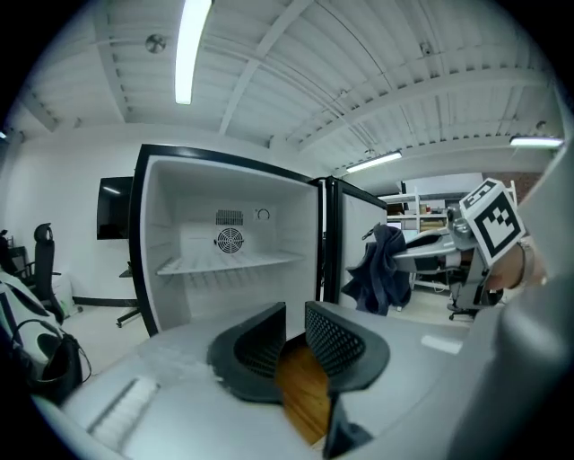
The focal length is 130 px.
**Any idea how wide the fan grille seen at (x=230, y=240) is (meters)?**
0.081 m.

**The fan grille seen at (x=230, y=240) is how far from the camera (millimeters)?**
414 mm.

